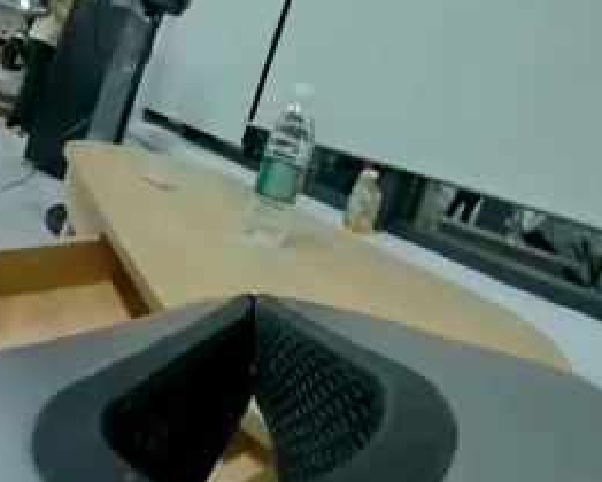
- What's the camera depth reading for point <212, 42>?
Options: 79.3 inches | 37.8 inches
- 79.3 inches
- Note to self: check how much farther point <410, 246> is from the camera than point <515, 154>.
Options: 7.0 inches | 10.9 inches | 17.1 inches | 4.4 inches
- 10.9 inches
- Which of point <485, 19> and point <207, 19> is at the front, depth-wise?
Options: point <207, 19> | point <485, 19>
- point <485, 19>
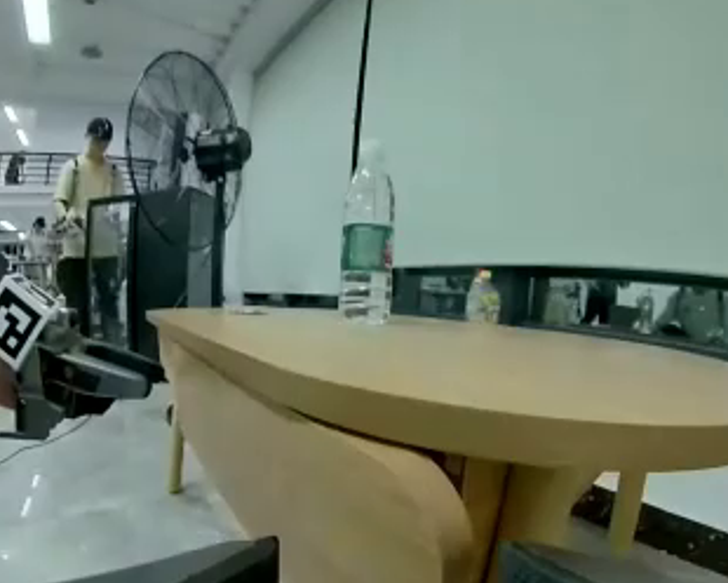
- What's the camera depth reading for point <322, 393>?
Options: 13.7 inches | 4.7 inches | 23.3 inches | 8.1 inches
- 4.7 inches
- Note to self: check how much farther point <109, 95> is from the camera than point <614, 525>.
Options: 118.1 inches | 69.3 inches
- 118.1 inches
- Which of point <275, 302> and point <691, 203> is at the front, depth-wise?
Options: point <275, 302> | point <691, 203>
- point <691, 203>
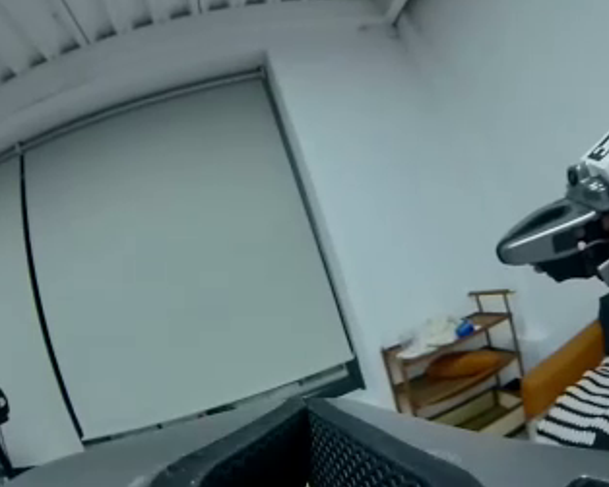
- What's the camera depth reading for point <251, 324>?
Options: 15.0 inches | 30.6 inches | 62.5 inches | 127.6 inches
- 62.5 inches
